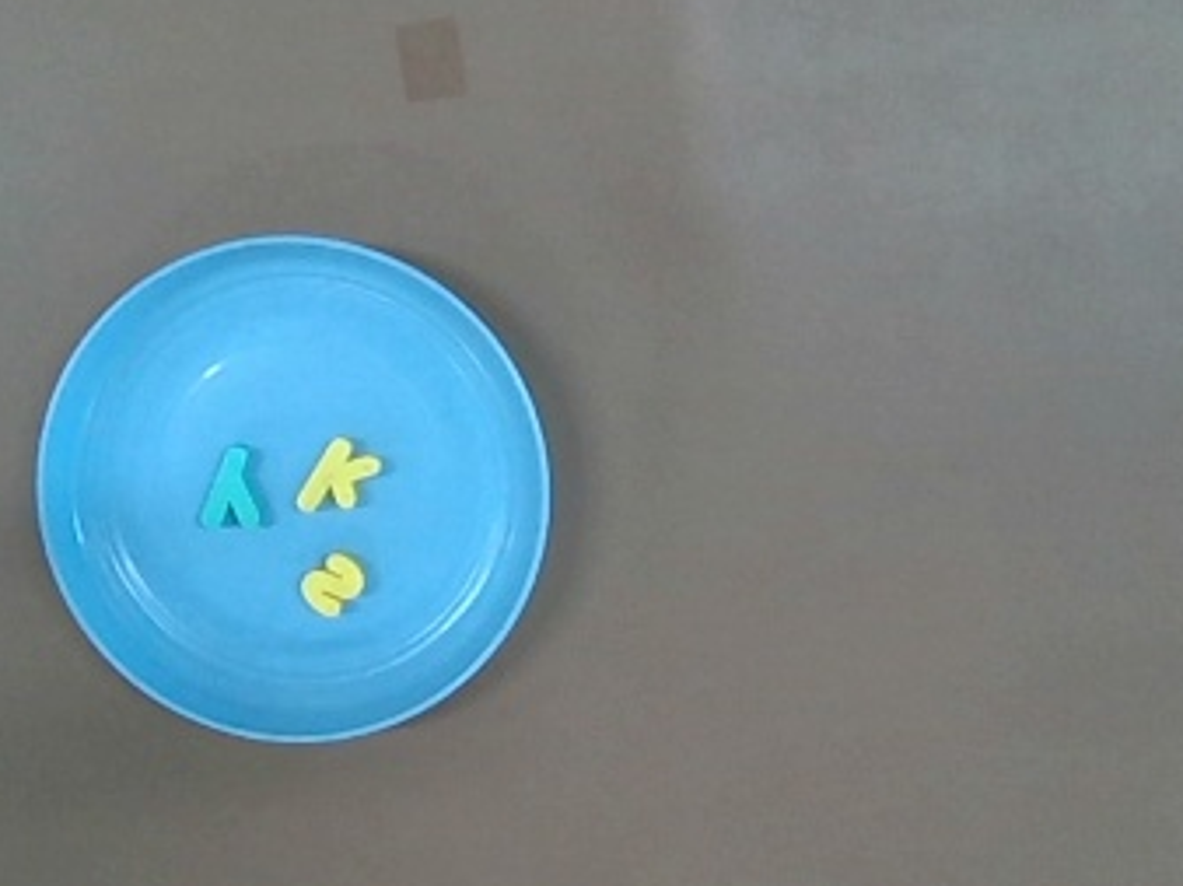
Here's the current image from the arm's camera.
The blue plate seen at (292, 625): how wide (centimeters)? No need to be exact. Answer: 20
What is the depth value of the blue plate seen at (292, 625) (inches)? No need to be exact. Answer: 22
